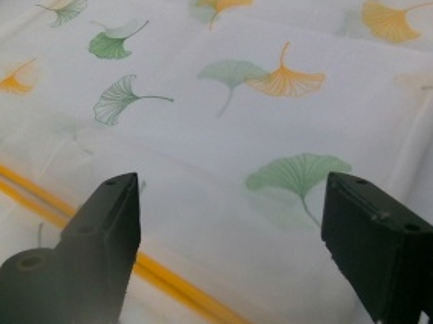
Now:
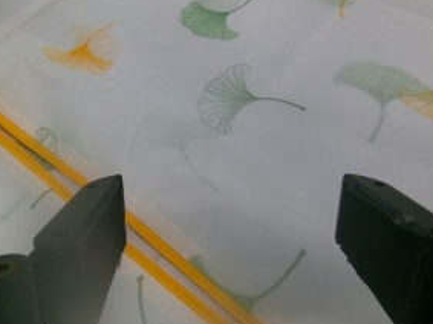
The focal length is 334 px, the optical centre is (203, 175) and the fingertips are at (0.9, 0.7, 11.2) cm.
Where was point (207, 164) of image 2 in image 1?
[96, 148]
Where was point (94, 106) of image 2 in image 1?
[15, 117]
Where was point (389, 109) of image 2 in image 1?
[236, 91]
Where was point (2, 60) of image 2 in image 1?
out of view
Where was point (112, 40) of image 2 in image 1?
[34, 70]
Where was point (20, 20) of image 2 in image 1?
out of view
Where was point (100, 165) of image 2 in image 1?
[17, 157]
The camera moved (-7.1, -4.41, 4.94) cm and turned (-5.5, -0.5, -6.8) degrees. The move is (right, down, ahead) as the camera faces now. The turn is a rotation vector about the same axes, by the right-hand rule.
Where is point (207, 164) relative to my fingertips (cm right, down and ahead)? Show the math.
In image 1: (96, 148)
Lens distortion: small
Corrected for the turn = (96, 148) rotated by (5.5, 0.5, 6.8) degrees = (104, 103)
Parallax in x = 104 - 207 = -103 px
Pixels from centre = 104 - 203 = -99 px
Depth = (focal length * move right - pixels from centre * move ahead) / parallax = (334 * (-7.1) - (-99) * 4.94) / (-103) = (-2371.4 - (-489.06)) / (-103) = -1882.34 / (-103) = 18.3 cm
Right of the camera = (x - centre x) * depth / focal length = (207 - 203) * 18.3 / 334 = 0.2 cm
Down from the camera = (y - centre y) * depth / focal length = (164 - 175) * 18.3 / 334 = -0.6 cm
From the fingertips = (right, down, depth) - fingertips = (0.2, -0.6, 18.3) - (0.9, 0.7, 11.2) = (-0.7, -1.3, 7.1) cm
Between the fingers? no
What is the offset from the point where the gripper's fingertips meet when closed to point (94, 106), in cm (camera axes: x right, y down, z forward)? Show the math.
In image 1: (15, 117)
Lens distortion: small
Corrected for the turn = (15, 117) rotated by (5.5, 0.5, 6.8) degrees = (24, 61)
Parallax in x = 24 - 94 = -70 px
Pixels from centre = 24 - 203 = -179 px
Depth = (focal length * move right - pixels from centre * move ahead) / parallax = (334 * (-7.1) - (-179) * 4.94) / (-70) = (-2371.4 - (-884.26)) / (-70) = -1487.14 / (-70) = 21.2 cm
Right of the camera = (x - centre x) * depth / focal length = (94 - 203) * 21.2 / 334 = -6.9 cm
Down from the camera = (y - centre y) * depth / focal length = (106 - 175) * 21.2 / 334 = -4.4 cm
From the fingertips = (right, down, depth) - fingertips = (-6.9, -4.4, 21.2) - (0.9, 0.7, 11.2) = (-7.8, -5.1, 10.0) cm
Between the fingers? no
